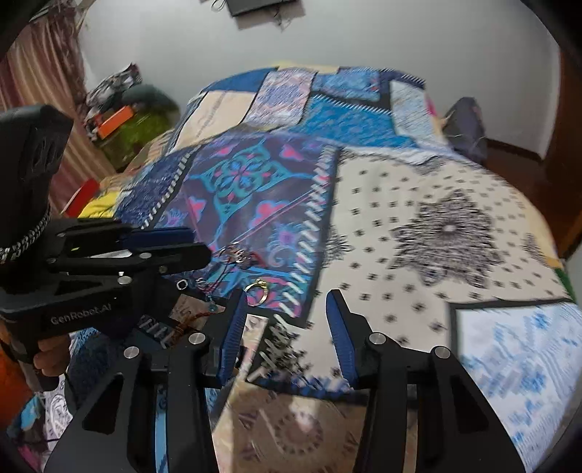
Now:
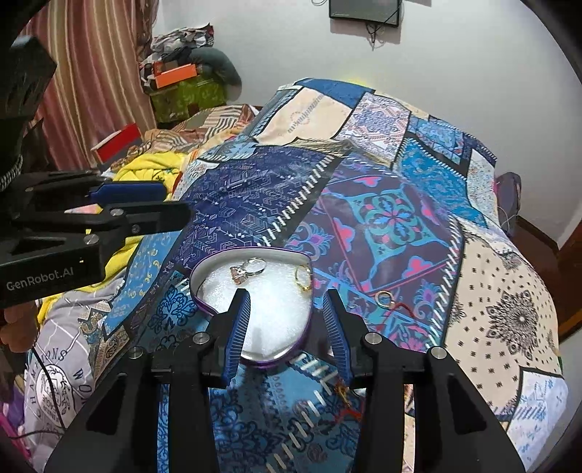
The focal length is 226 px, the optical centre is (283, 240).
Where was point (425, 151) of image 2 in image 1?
[335, 102]
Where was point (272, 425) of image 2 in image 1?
hidden
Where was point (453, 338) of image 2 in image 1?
[331, 281]
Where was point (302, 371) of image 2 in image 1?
[146, 333]
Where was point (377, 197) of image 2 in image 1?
[228, 162]
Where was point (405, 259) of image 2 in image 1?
[252, 208]
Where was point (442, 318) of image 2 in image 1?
[310, 260]
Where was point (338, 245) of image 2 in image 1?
[190, 220]
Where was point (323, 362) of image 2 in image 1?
[162, 325]
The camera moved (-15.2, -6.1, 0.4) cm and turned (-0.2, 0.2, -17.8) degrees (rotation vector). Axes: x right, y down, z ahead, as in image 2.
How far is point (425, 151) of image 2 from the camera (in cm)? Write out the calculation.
Same point in image 1: (335, 102)
Lens distortion: too large to triangulate
Estimated depth ~ 49.7 cm
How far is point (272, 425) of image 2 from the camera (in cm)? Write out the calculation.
Same point in image 1: hidden, so can't triangulate
Estimated depth ~ 12.0 cm
